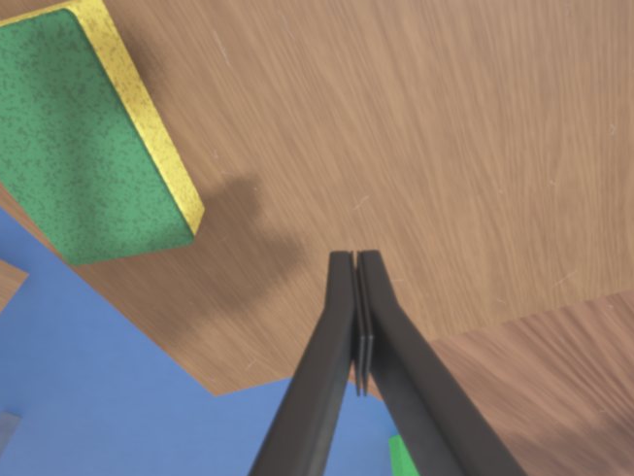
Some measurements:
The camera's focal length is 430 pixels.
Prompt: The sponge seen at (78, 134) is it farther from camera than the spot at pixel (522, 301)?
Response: No.

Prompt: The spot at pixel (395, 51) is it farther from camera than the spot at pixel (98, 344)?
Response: No.

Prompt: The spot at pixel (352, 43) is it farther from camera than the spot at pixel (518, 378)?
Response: No.

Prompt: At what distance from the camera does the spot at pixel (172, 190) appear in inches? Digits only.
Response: 8.5

